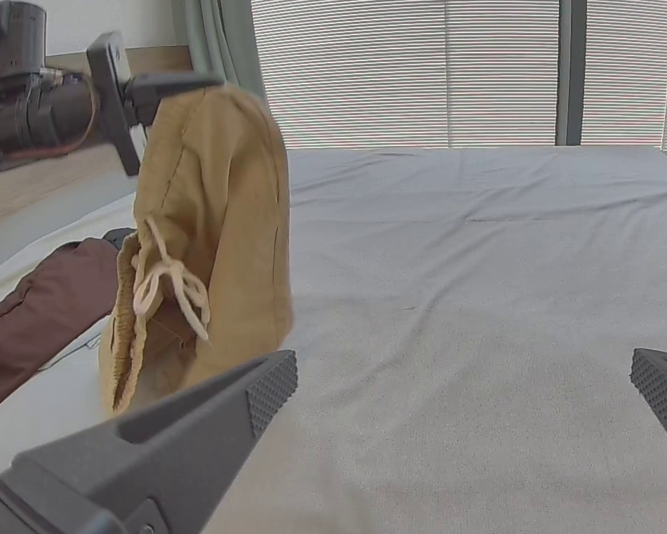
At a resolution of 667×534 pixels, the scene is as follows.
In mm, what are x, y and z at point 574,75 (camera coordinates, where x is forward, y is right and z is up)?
(1015, 870, 697)

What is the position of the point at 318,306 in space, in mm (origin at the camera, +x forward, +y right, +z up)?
(600, -24, -62)

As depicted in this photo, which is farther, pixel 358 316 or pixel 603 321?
pixel 358 316

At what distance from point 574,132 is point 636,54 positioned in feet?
1.405

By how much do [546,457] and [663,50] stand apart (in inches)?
60.94

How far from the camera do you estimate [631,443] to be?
27.5 cm

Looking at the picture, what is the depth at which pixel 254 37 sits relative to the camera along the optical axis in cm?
134.0

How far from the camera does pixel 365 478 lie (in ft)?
1.151

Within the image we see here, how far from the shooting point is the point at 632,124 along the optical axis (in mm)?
1037

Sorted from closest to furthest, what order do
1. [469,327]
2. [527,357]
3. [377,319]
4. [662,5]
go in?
[527,357] < [469,327] < [377,319] < [662,5]

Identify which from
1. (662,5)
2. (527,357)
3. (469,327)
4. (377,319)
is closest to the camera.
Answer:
(527,357)

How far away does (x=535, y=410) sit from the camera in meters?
0.352

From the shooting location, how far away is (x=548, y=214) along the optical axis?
2.324 feet

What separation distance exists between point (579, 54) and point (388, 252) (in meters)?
1.104

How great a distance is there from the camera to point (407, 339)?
498mm

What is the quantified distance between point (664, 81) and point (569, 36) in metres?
0.470

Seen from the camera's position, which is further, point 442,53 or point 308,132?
point 308,132

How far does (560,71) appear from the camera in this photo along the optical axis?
1.101 m

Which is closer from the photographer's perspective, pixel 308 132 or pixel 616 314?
pixel 616 314

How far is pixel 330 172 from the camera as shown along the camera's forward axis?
3.931 ft

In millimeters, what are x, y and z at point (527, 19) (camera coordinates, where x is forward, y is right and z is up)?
(1067, 719, 971)

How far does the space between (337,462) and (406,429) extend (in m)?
0.079

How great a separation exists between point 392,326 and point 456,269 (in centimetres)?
17.1
